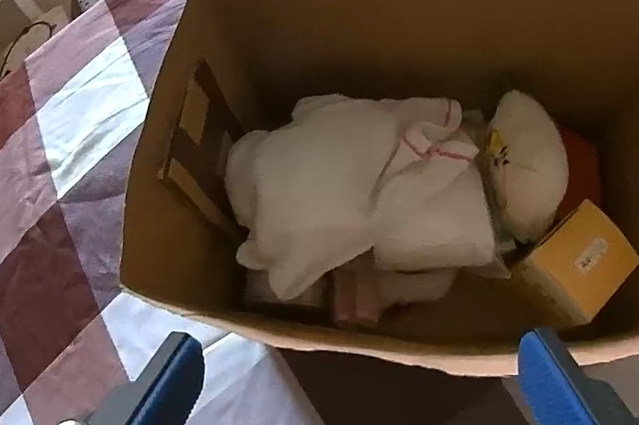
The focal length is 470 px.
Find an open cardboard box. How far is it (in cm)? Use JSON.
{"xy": [374, 20], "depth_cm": 20.0}
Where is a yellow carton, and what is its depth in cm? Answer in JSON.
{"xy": [580, 263], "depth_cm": 20.5}
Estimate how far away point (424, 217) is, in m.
0.208
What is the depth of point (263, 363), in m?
0.279
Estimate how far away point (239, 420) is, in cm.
26.9
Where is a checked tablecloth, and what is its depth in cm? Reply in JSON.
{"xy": [17, 248], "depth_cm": 31.0}
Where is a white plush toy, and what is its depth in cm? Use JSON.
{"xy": [534, 165], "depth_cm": 20.4}
